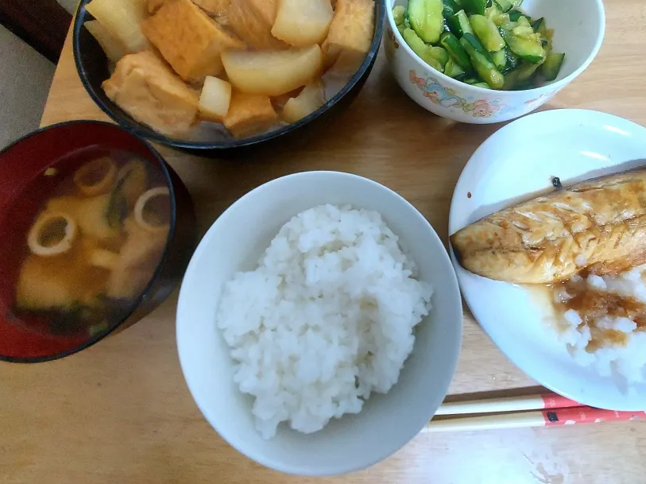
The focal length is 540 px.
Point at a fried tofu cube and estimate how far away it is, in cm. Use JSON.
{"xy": [189, 39], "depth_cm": 24.9}
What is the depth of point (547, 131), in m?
0.29
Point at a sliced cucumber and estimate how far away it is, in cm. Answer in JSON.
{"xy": [427, 13], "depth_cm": 27.7}
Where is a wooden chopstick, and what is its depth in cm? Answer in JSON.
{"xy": [541, 418], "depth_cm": 24.9}
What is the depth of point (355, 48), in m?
0.25
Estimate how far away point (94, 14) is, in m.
0.26
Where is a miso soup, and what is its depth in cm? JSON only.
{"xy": [91, 241], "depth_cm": 26.0}
